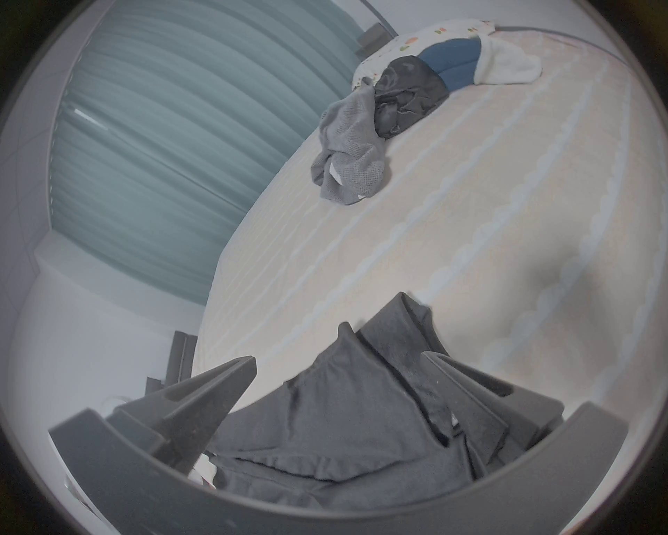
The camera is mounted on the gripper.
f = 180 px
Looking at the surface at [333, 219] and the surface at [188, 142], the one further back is the surface at [188, 142].
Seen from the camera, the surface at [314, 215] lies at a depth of 14.6 inches.
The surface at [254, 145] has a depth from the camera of 44.3 inches.
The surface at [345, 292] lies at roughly 8.8 inches from the camera.
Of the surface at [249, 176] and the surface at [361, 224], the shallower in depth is the surface at [361, 224].
